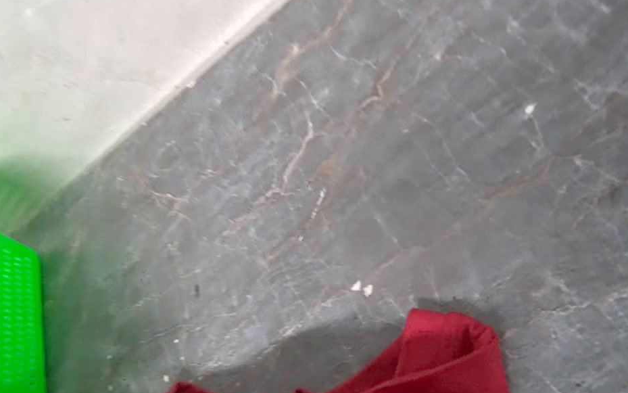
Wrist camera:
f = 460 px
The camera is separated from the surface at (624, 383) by 17.4 cm.
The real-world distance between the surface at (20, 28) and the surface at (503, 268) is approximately 38.2 cm.
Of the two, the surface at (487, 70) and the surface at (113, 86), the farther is the surface at (113, 86).
